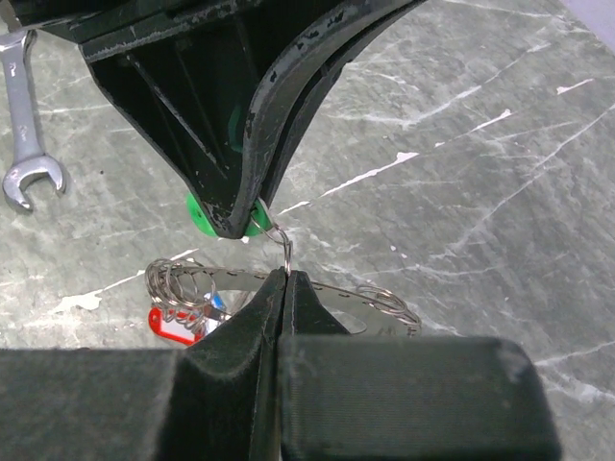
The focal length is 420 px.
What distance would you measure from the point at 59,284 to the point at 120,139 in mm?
137

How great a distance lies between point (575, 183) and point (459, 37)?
0.196 m

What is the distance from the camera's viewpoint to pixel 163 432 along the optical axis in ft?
0.103

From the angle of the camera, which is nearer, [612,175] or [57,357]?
[57,357]

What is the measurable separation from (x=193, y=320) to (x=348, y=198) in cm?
16.1

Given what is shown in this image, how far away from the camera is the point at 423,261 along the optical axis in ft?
1.118

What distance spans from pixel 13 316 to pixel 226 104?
0.938 feet

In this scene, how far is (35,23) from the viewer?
10.2cm

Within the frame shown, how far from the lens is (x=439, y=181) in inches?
14.68

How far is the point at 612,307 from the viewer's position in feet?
1.096

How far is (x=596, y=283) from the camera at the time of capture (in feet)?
1.120

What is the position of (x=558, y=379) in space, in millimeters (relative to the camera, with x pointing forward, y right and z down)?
(309, 187, 111)

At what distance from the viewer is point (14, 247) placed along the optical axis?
1.074ft

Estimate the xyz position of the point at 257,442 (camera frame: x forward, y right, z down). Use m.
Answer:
(0.063, -0.008, 0.032)

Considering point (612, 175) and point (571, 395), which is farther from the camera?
point (612, 175)

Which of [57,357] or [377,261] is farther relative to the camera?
[377,261]

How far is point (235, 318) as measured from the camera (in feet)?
0.319

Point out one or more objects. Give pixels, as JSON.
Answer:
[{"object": "small wire ring", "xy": [285, 252]}]
